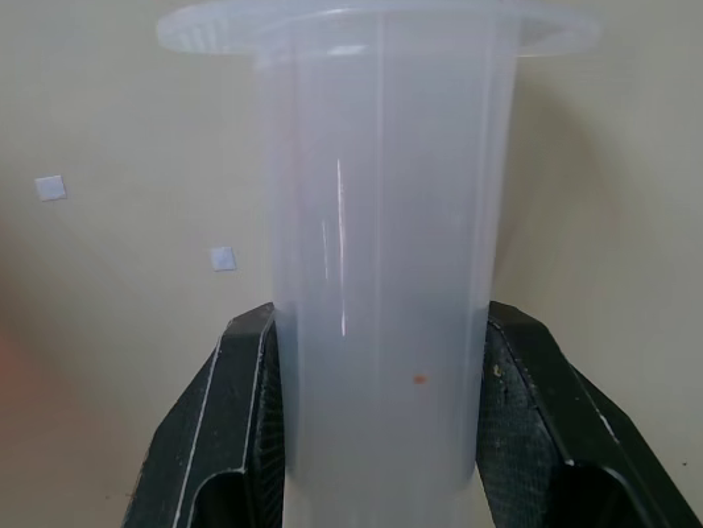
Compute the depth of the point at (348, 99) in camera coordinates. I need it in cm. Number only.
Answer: 7
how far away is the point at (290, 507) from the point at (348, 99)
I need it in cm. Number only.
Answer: 6
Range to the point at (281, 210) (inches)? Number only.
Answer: 3
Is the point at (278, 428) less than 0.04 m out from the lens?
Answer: No
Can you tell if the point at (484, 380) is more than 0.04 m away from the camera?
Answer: Yes
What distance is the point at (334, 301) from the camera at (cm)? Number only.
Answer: 7
